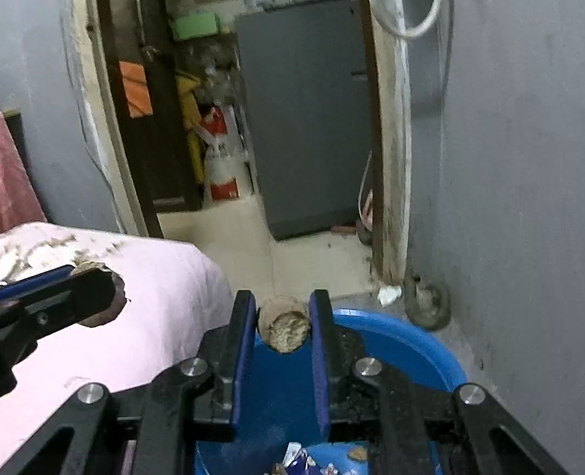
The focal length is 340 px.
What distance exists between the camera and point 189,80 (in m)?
1.464

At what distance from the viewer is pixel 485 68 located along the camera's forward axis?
52.2 cm

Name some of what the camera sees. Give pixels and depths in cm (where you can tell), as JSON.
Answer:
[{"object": "open doorway", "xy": [230, 87]}, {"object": "grey fridge", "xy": [308, 115], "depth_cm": 108.7}]

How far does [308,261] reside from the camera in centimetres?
120.6

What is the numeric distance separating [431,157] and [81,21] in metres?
0.928

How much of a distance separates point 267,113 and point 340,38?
1.186ft

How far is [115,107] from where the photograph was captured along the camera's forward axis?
2.356 ft

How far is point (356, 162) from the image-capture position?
119.3cm

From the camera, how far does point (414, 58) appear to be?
67.7cm

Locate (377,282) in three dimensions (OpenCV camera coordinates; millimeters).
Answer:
(270, 145, 1048)

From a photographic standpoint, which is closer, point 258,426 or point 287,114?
point 258,426

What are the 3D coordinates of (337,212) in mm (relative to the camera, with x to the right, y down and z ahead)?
(172, -94, 1290)

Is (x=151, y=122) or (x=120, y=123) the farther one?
(x=151, y=122)

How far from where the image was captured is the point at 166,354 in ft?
0.920

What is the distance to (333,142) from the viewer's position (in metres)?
1.144

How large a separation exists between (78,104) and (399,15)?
78.3 centimetres

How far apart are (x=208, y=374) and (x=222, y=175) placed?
1.662m

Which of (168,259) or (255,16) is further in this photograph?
(255,16)
